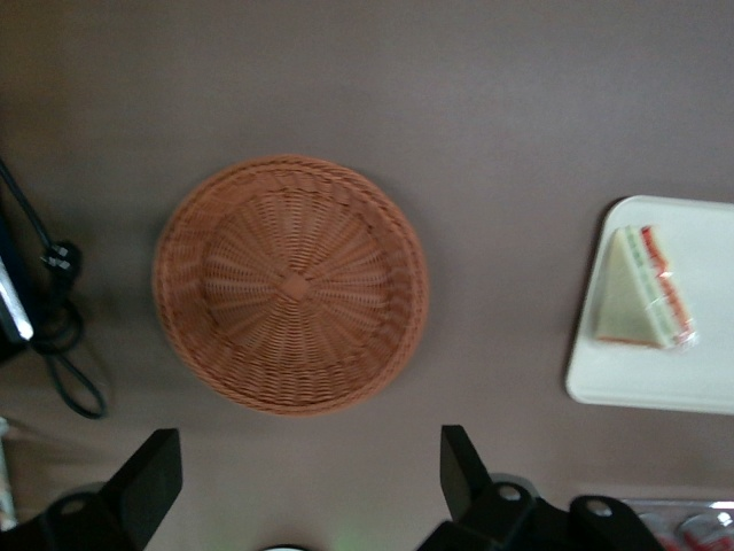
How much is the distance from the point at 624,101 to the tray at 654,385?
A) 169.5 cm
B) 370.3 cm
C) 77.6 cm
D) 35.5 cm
D
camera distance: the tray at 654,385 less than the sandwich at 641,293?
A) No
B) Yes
A
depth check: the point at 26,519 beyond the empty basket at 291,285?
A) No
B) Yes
A
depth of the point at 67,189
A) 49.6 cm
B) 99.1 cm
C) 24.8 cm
A
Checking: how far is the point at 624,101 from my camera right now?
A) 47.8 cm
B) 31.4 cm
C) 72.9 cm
A
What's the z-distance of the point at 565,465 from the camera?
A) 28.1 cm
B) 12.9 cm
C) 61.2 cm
C
